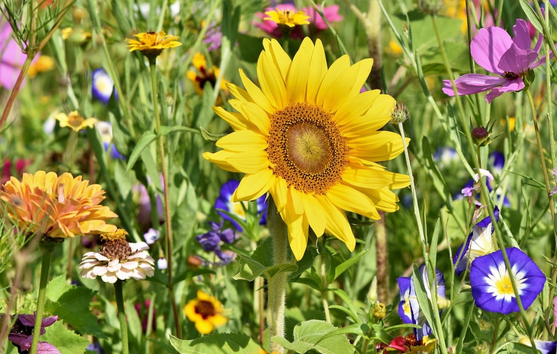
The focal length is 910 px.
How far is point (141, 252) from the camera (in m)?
0.538
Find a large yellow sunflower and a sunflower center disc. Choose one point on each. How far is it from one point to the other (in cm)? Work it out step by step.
Large yellow sunflower: pixel (312, 141), depth ~ 53.4 cm
Sunflower center disc: pixel (306, 148), depth ~ 53.2 cm
Difference in the image plane ~ 0.5 cm
Depth difference = 53.4 - 53.2 = 0.2 cm
Total distance = sqrt(difference in the image plane**2 + depth difference**2) = sqrt(0.5**2 + 0.2**2) = 0.5 cm
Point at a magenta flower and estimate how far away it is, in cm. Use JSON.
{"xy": [498, 62], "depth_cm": 51.6}
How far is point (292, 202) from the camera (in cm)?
50.6
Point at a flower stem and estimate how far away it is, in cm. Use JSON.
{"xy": [166, 193], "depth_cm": 59.8}
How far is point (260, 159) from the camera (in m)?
0.503
